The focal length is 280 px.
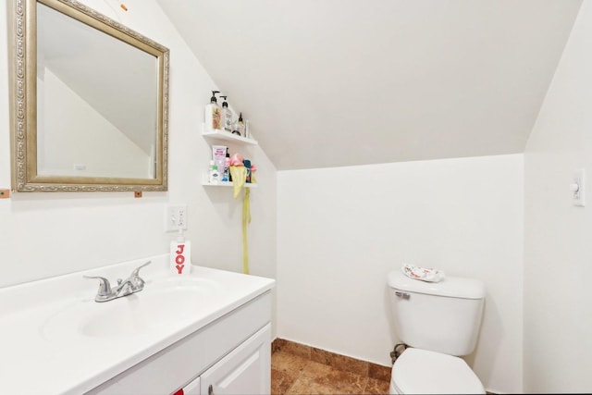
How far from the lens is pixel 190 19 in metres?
1.28

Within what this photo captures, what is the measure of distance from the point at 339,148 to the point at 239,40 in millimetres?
792

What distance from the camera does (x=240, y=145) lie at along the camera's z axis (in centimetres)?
169

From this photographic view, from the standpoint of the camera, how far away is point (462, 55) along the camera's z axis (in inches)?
45.6

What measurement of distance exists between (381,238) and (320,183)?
0.52 m

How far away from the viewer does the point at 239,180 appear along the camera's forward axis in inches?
57.6

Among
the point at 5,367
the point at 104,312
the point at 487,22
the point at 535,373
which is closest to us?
the point at 5,367

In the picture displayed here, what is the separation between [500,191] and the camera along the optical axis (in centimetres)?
147

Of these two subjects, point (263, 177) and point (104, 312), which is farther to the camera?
point (263, 177)

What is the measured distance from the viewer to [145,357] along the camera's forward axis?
63cm

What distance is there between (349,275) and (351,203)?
47 cm

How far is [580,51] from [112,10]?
1639mm

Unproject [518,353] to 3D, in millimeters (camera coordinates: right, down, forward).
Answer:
(1147, 806, 1462)

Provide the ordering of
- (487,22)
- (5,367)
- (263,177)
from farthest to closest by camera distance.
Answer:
(263,177) > (487,22) > (5,367)

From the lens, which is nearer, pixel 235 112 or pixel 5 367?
pixel 5 367

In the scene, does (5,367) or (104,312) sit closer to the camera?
(5,367)

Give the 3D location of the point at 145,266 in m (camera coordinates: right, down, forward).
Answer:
(-0.61, 0.28, 1.15)

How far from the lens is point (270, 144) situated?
6.04 ft

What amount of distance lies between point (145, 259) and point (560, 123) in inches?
66.7

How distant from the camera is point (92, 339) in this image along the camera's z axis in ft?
2.18

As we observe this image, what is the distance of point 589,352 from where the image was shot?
0.84 metres

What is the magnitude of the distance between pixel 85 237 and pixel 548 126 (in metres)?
1.83

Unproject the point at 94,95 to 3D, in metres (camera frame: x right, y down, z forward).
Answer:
(-0.73, -0.37, 1.02)
